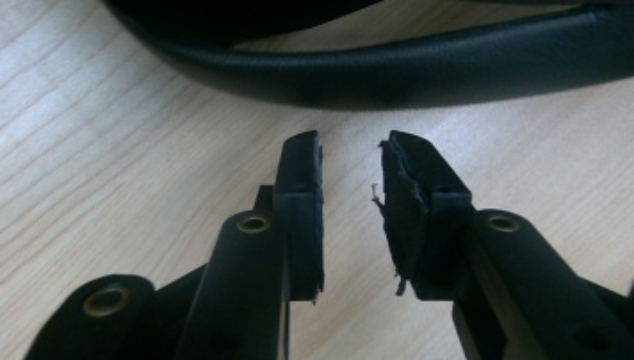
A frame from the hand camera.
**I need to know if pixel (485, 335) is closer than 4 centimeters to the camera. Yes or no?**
No.

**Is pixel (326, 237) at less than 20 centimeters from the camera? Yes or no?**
Yes.

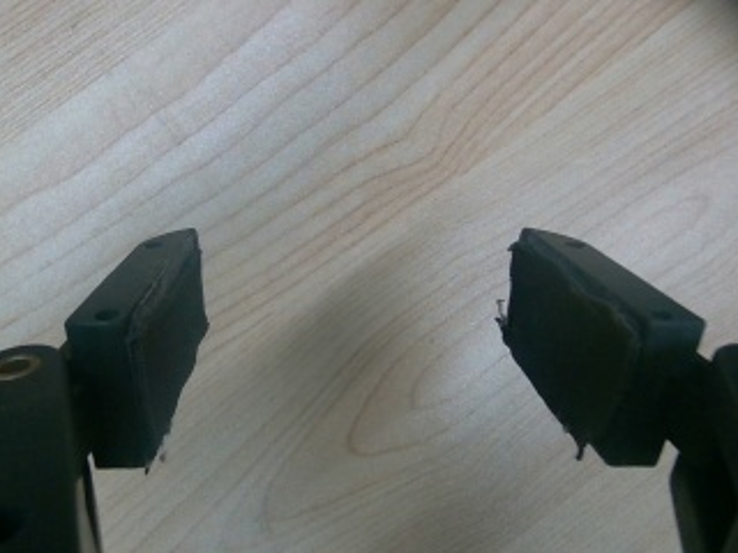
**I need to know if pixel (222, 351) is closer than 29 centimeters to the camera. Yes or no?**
Yes.

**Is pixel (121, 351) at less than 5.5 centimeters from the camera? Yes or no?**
No.

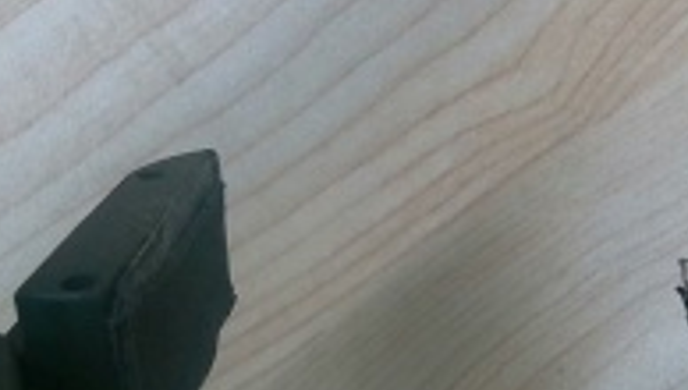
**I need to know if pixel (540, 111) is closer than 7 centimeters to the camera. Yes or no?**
No.

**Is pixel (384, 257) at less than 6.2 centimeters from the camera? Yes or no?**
No.

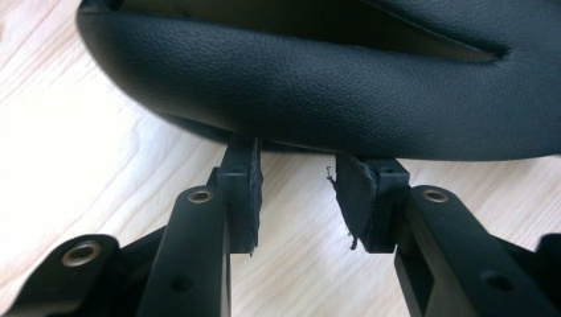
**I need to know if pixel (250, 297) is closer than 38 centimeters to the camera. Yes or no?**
Yes.

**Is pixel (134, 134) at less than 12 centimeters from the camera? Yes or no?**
No.

